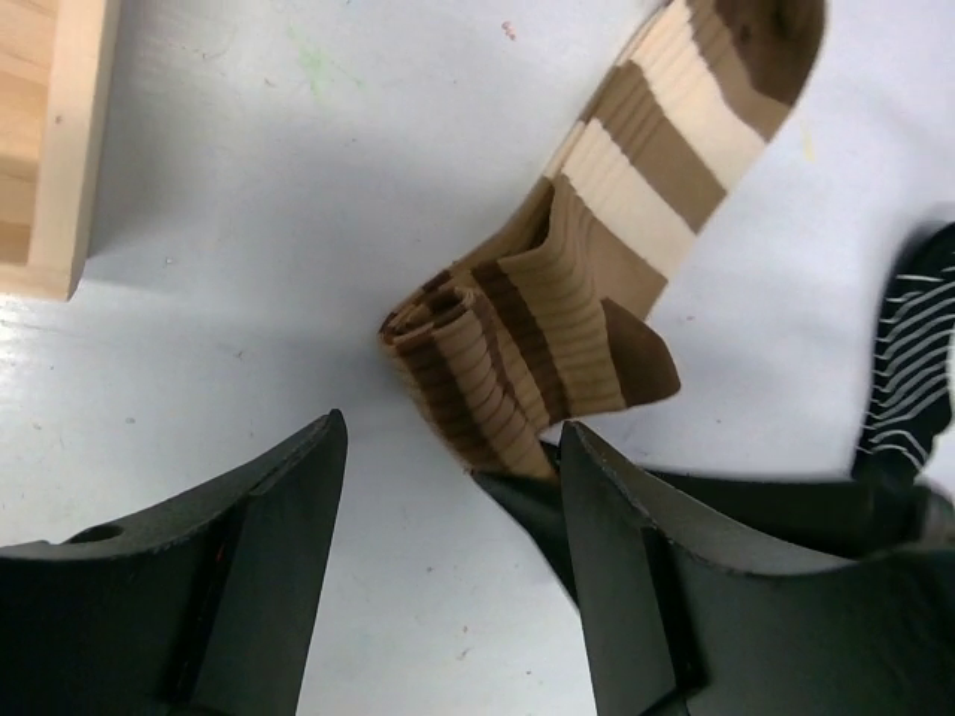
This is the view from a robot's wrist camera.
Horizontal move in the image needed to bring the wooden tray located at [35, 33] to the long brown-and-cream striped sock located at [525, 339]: right.
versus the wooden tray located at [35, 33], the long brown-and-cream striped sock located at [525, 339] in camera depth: farther
